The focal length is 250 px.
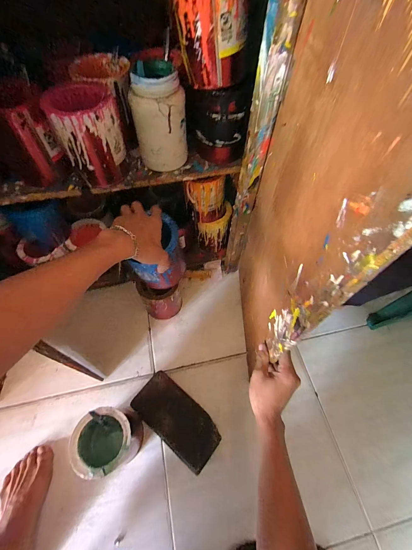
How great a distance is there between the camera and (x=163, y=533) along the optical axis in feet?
1.625

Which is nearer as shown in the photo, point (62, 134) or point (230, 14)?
point (230, 14)

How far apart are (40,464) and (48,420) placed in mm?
92

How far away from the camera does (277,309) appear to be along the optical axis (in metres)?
0.410

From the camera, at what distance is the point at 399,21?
6.52 inches

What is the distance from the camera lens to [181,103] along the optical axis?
1.415 feet

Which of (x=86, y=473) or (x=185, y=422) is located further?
(x=185, y=422)

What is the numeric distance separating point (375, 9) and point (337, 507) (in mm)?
773

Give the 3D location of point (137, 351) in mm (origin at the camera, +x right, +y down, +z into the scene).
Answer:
(-190, 213, 688)

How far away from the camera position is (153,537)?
49.2cm

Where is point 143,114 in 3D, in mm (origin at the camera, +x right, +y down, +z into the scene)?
(-106, -273, 423)

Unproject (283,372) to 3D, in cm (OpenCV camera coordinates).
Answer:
(12.9, 16.2, 41.4)

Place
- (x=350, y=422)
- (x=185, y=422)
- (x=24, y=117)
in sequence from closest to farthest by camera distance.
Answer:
(x=24, y=117) → (x=185, y=422) → (x=350, y=422)

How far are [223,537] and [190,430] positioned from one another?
0.197 meters

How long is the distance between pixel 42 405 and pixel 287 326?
636 mm

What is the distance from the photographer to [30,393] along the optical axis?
63.1cm

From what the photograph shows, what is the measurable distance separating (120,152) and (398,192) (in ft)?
1.476

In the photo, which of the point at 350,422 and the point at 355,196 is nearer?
the point at 355,196

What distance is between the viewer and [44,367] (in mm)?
657

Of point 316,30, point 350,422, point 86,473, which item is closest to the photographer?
point 316,30

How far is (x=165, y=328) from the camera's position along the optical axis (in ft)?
2.355

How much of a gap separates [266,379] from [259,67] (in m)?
0.485

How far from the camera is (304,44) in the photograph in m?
0.309
